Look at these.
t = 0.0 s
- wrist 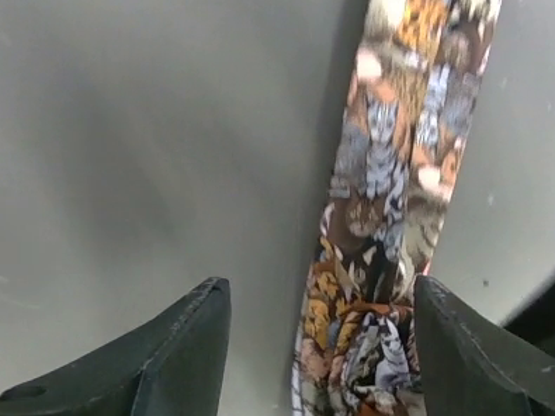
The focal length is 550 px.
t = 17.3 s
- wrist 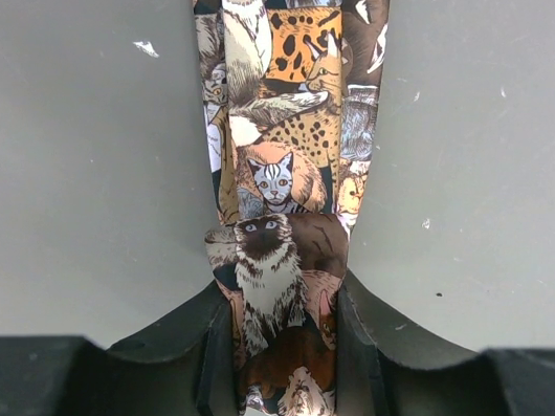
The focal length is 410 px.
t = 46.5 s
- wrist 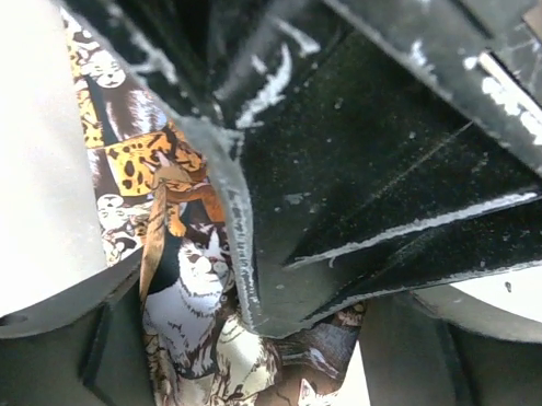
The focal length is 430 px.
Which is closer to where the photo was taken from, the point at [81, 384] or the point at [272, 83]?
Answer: the point at [272, 83]
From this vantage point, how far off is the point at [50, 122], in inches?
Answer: 5.6 inches
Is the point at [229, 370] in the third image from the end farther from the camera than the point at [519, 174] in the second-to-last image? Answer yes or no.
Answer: yes
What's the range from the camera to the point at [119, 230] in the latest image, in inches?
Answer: 5.4 inches
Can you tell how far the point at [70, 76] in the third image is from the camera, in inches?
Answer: 5.5 inches
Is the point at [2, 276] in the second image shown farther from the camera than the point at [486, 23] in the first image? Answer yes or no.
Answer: no
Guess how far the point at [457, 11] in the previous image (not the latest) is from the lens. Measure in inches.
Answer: 4.5 inches
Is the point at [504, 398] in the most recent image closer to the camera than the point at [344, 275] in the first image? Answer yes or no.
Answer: yes
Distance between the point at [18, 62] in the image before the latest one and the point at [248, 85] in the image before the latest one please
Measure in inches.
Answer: 2.7 inches
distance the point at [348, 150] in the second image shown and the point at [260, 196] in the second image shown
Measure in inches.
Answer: 1.2 inches
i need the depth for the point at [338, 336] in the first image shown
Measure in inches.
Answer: 6.9 inches
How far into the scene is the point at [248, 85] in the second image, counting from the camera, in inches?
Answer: 4.4 inches
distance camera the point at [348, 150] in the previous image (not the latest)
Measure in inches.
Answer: 5.0 inches
